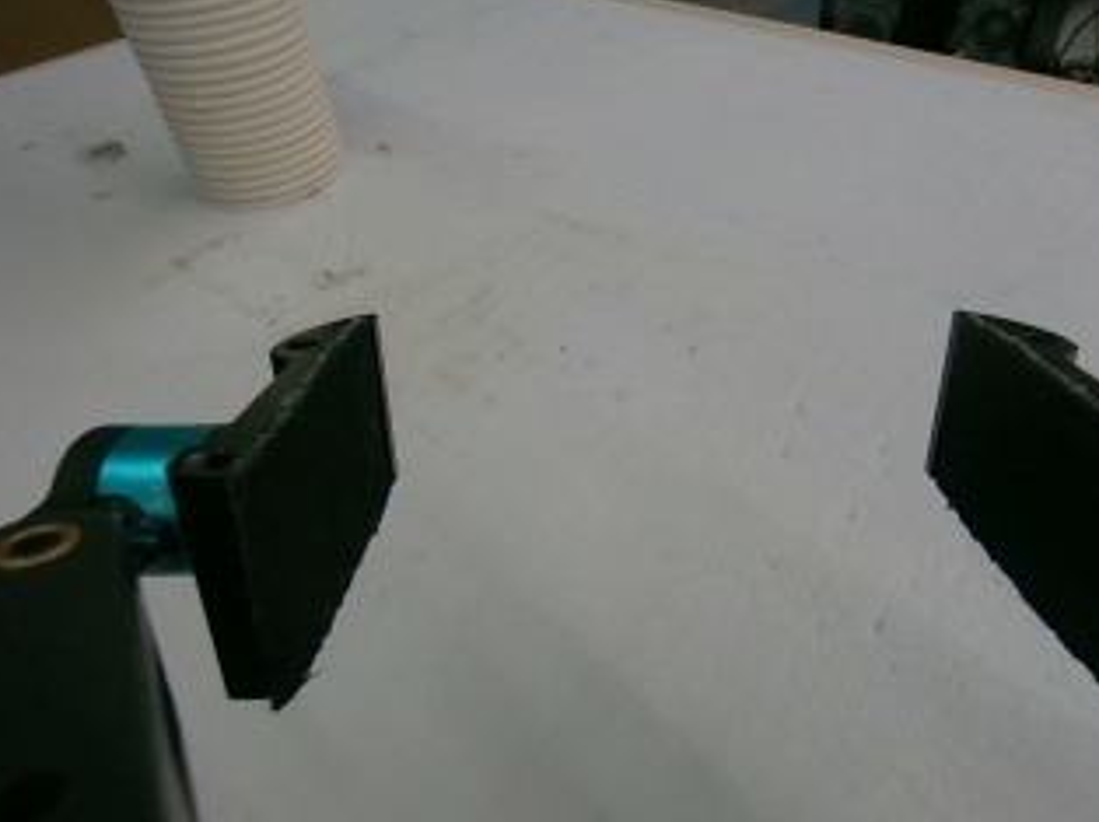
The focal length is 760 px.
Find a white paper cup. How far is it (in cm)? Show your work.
Pixel: (218, 33)
Edges: (159, 103), (310, 58)
Size in the image = √((310 - 159)² + (103 - 58)²) = 158 px
Physical size ≈ 6.6 cm
Distance = focal length × physical size / size in the image = 760 × 6.6 / 158 = 31.7 cm
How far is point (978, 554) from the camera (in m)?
0.193
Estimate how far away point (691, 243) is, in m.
0.306
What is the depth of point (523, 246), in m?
0.311
